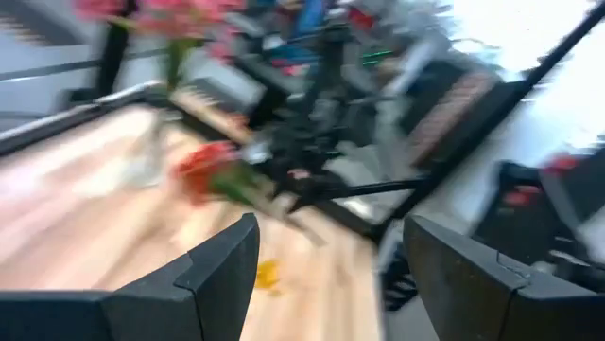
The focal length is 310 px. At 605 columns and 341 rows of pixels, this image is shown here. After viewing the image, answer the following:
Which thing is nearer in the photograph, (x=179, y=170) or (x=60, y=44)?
(x=179, y=170)

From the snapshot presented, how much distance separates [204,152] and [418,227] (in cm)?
62.5

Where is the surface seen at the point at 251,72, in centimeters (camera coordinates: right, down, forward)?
(-17.9, -33.9, 102.7)

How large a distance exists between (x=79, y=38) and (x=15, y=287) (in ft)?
9.637

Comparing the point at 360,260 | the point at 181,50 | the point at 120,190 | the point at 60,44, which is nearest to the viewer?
the point at 181,50

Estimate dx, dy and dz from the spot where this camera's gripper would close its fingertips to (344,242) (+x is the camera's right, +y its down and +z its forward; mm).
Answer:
(94, 161, 699)

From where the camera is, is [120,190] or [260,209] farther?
[260,209]

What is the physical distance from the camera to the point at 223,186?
669mm

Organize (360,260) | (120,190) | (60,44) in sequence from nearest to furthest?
(120,190), (360,260), (60,44)

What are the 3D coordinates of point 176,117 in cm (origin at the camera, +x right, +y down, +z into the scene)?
(-33.3, -14.4, 78.8)

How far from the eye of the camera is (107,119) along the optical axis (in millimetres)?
647

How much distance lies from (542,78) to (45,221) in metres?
0.928

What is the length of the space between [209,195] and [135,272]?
237 mm

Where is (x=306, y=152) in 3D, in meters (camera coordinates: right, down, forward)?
(0.003, -0.037, 0.528)

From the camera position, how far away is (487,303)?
6.4 cm

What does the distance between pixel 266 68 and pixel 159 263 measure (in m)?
0.810

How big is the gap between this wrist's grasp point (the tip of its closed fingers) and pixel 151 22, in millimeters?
418

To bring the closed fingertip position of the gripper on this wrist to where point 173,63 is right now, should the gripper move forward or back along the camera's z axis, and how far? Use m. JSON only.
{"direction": "forward", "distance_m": 0.336}

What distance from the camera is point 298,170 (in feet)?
1.807

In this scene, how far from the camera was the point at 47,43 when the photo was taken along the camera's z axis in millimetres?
2221

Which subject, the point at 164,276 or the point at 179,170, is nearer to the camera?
the point at 164,276

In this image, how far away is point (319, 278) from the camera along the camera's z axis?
653mm

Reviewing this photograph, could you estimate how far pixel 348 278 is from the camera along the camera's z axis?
0.705 metres

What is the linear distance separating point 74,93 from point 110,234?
33.8cm

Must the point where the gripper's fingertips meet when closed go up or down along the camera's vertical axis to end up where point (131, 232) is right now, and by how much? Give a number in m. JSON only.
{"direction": "down", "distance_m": 0.075}

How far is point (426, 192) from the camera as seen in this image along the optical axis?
0.781 meters

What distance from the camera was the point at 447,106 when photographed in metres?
4.290
